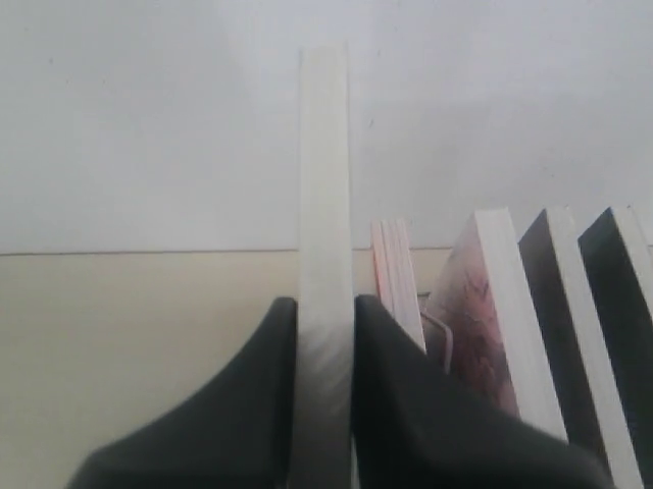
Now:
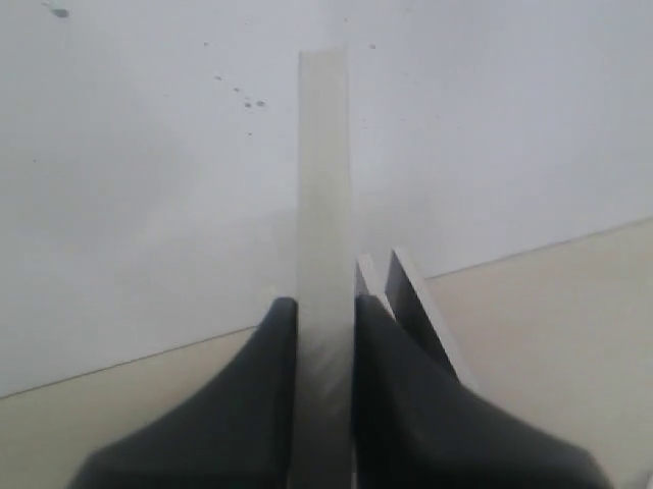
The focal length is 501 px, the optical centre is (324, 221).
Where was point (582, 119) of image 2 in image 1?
out of view
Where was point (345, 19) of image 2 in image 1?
out of view
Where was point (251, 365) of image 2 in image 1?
on the gripper
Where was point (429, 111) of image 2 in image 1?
out of view
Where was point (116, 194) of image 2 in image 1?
[193, 18]
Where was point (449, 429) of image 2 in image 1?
on the gripper
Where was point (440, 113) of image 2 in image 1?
out of view
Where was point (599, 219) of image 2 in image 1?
out of view
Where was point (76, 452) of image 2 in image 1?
[101, 341]
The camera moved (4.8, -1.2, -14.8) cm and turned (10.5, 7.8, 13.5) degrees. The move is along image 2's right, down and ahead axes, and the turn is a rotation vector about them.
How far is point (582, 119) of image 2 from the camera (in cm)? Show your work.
Match in image 1: out of view, so can't triangulate
Depth: about 47.9 cm
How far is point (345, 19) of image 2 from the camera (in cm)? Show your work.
Match in image 1: out of view, so can't triangulate
Depth: about 34.6 cm
